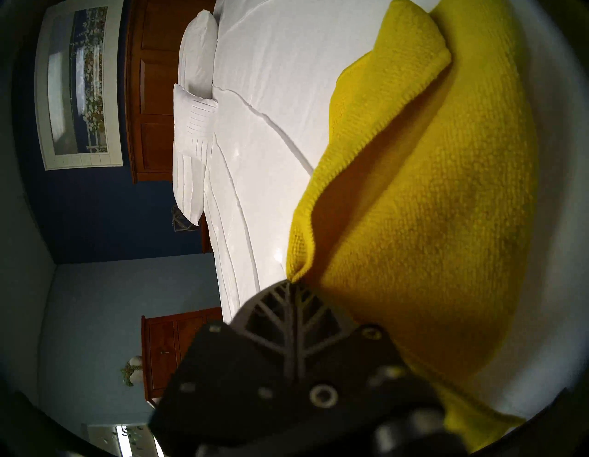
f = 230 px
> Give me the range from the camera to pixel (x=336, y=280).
about 11.2 centimeters
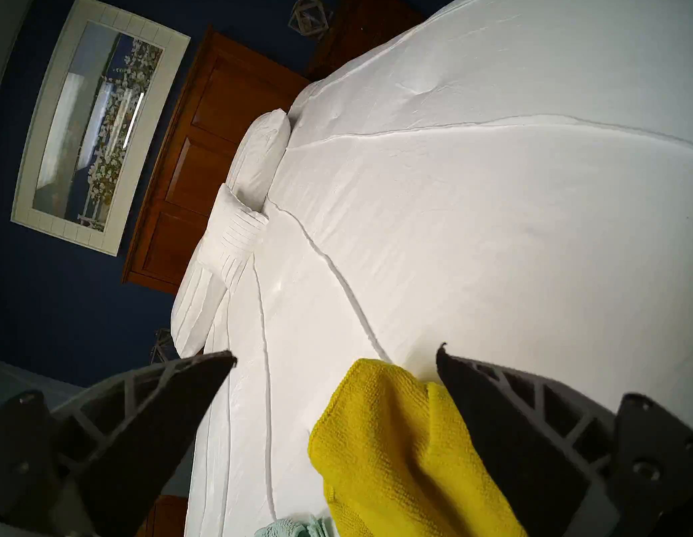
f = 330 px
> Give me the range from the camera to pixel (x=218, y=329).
about 128.7 centimeters
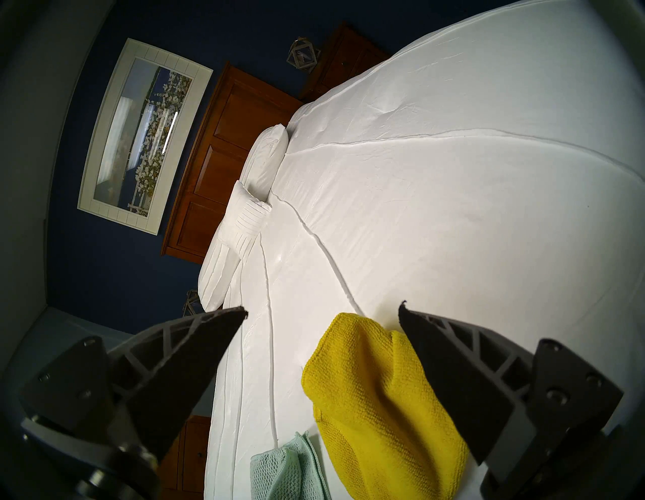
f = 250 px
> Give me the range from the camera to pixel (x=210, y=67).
about 167.0 centimeters
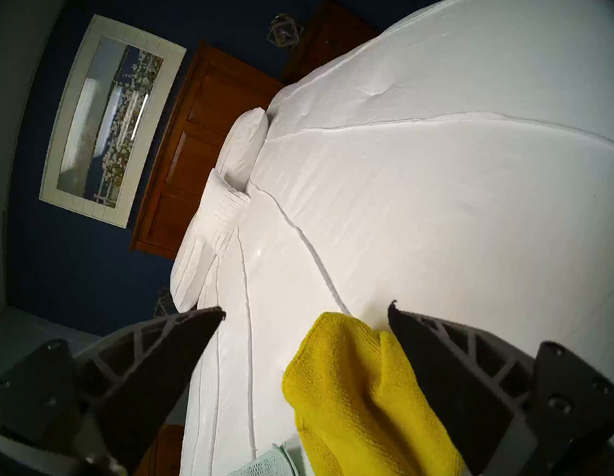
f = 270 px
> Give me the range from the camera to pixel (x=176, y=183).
about 194.2 centimeters
